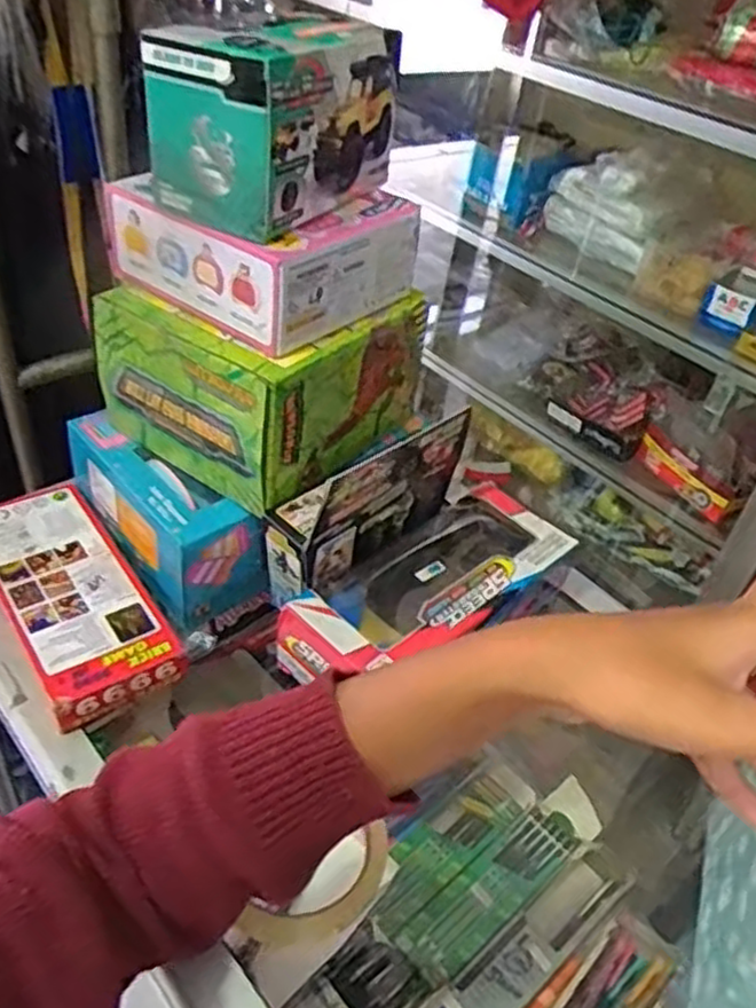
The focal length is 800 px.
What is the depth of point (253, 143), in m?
0.407
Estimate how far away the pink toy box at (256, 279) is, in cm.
49.3
